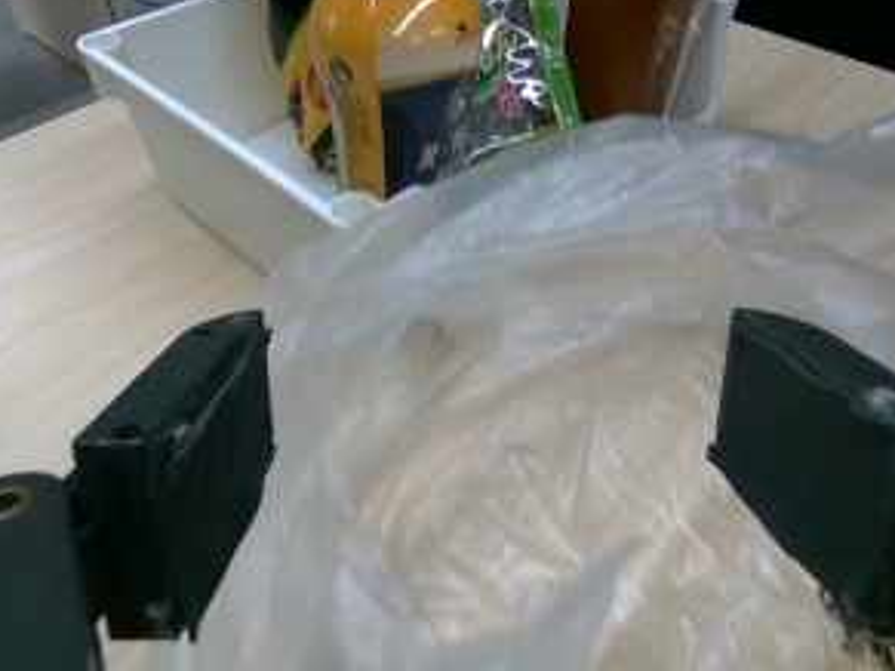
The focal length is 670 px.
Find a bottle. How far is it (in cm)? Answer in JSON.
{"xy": [395, 20], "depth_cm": 20.8}
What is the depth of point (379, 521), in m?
0.229
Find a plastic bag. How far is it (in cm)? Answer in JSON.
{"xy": [502, 524], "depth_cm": 22.9}
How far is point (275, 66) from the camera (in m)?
0.381
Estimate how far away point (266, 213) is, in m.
0.267
